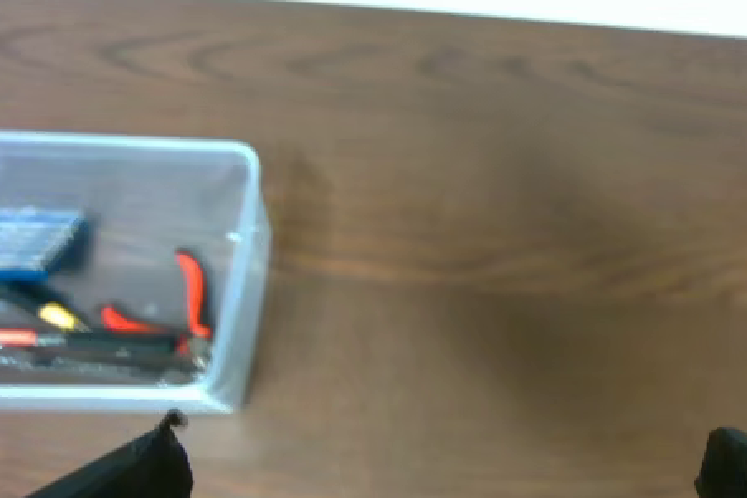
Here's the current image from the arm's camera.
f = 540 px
Looking at the image, how far left or right of the fingertips is the container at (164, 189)?
Answer:
It comes to 21.8 cm to the left.
In the approach direction, what's the distance between the fingertips and the container?
Answer:
Roughly 33.6 cm.
does the pliers fall within 20 cm of gripper tips
Answer:
Nope
